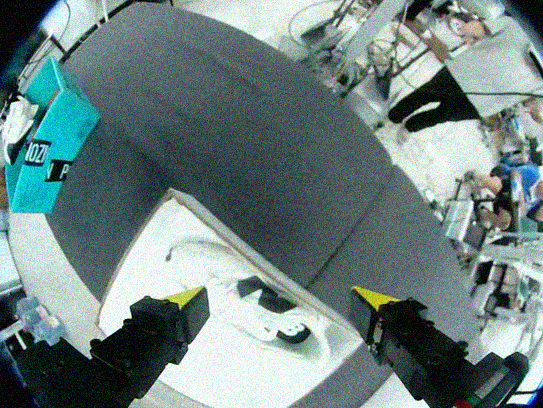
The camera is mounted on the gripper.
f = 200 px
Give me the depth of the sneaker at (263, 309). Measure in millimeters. 243 mm.
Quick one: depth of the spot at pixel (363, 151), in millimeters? 376 mm.
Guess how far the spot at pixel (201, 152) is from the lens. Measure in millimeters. 330 mm.
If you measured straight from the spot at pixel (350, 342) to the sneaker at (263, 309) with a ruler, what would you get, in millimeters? 172 mm.
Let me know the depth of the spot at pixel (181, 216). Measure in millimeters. 312 mm.
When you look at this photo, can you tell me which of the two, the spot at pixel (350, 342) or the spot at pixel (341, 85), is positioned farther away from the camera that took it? The spot at pixel (341, 85).
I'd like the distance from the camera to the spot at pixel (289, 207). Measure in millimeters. 346 mm.
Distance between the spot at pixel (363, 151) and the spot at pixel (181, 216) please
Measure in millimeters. 376 mm.
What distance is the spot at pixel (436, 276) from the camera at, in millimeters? 395 mm.
